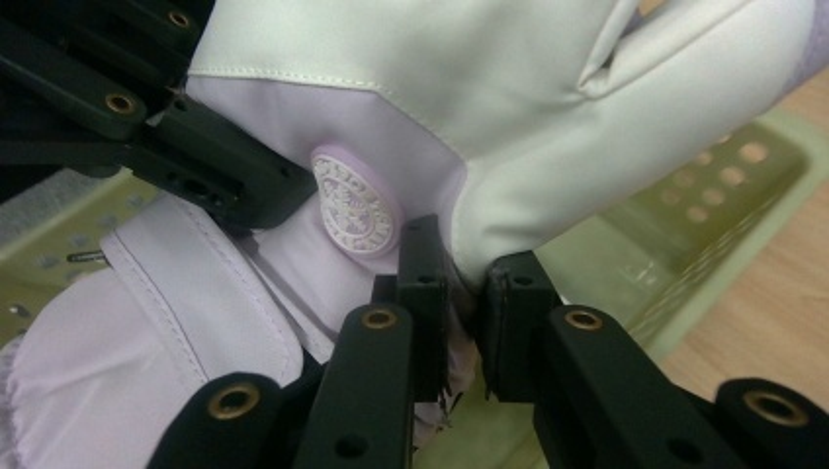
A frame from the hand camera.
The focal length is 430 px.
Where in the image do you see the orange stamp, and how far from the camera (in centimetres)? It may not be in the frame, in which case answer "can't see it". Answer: can't see it
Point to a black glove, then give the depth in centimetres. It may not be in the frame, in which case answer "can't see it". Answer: can't see it
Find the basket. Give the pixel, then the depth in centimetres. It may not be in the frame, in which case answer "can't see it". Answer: (714, 196), 20.1 centimetres
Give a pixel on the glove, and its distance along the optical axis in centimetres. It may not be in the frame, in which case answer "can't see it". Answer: (411, 59), 7.6 centimetres
